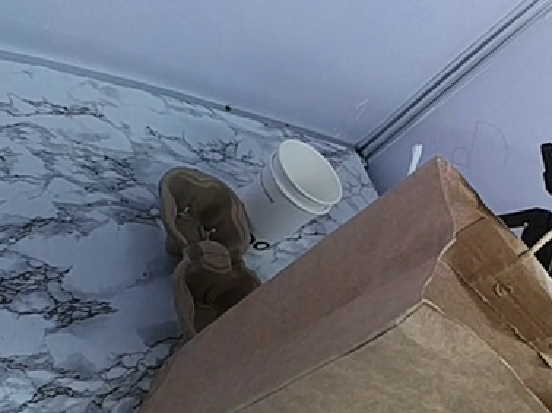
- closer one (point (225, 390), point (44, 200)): point (225, 390)
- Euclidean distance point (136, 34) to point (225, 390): 0.510 metres
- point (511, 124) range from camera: 0.795 metres
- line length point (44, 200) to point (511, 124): 0.742 metres
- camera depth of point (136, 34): 0.608 metres
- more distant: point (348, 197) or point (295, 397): point (348, 197)
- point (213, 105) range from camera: 0.733 metres
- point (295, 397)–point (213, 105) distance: 0.592 metres
